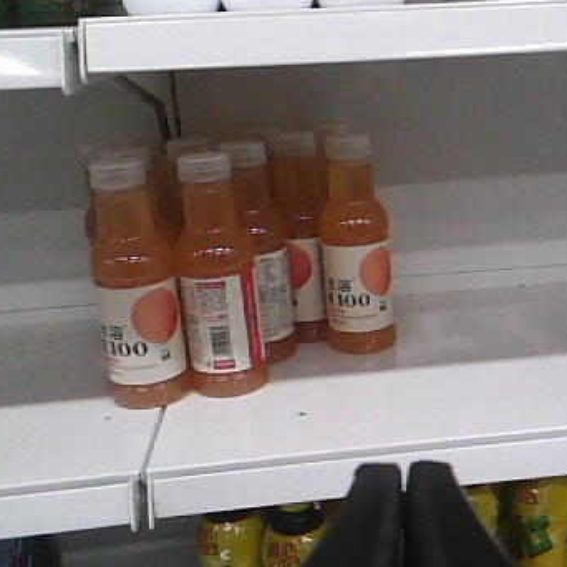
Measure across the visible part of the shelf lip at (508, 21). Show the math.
True span ≈ 3.1 cm
Endpoints: (507, 0), (510, 53)
Span in pixels = sqrt((510 - 507)^2 + (53 - 0)^2) = 53 px
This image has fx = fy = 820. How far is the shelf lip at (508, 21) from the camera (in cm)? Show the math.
Depth = focal length * true span / span in pixels = 820 * 3.1 / 53 = 48.0 cm
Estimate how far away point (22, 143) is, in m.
0.82
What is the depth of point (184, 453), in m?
0.61
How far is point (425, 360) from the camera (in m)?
0.75
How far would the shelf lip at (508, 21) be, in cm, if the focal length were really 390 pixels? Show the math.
Depth = focal length * true span / span in pixels = 390 * 3.1 / 53 = 22.8 cm
